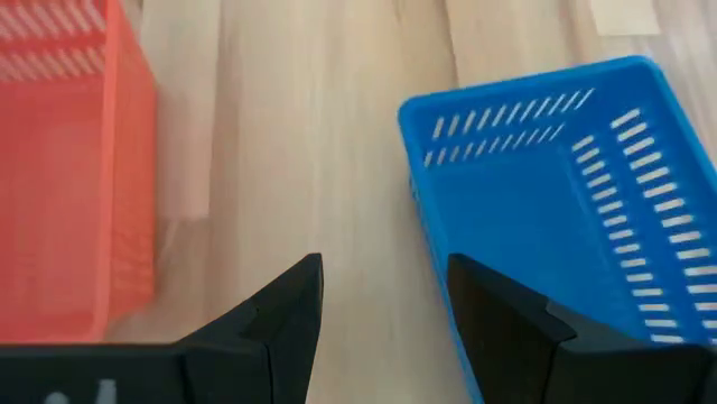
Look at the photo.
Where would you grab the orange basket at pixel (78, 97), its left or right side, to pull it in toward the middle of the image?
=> Right.
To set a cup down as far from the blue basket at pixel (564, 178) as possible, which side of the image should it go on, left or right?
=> Left.
